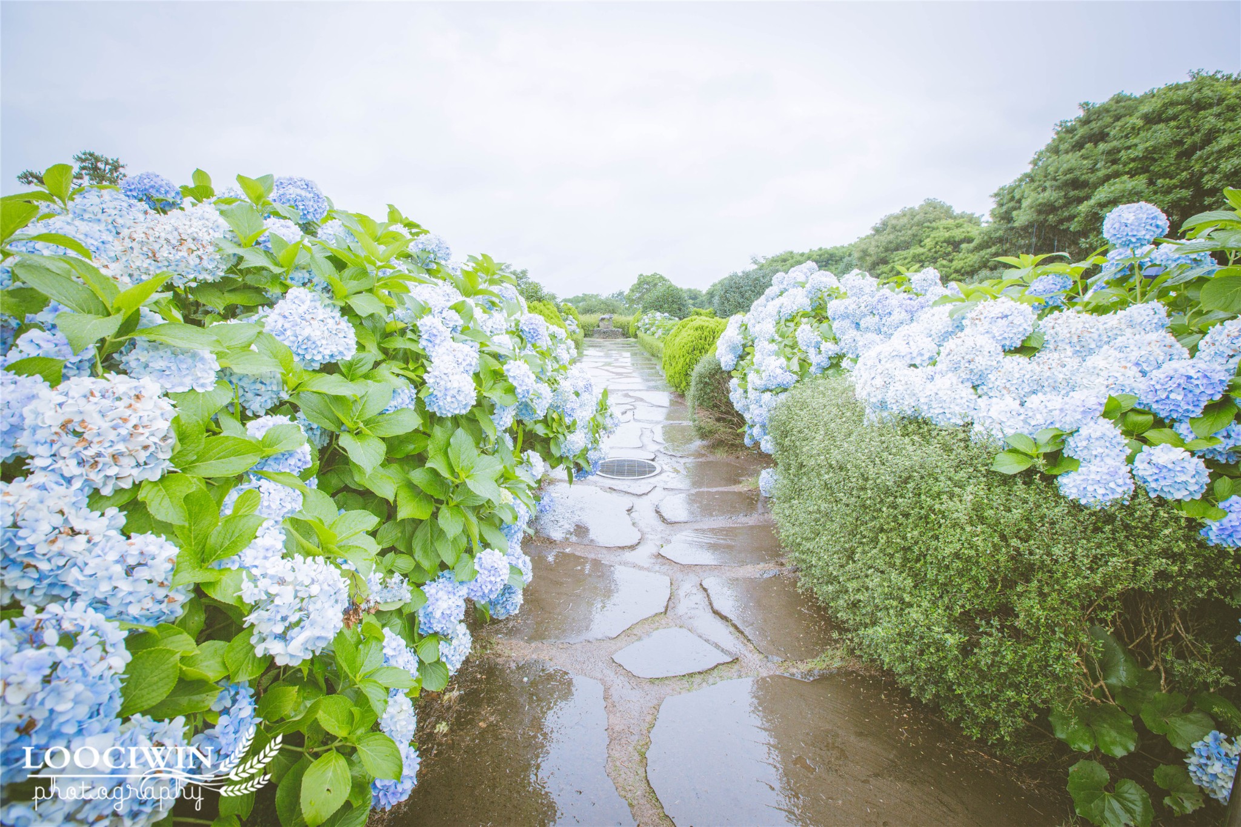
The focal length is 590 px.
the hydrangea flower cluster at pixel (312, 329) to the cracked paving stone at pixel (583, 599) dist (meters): 1.16
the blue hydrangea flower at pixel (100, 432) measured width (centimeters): 19
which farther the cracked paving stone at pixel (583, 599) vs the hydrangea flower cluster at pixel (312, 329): cracked paving stone
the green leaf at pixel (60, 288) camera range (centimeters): 78
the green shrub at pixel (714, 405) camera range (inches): 151
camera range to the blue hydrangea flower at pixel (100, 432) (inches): 28
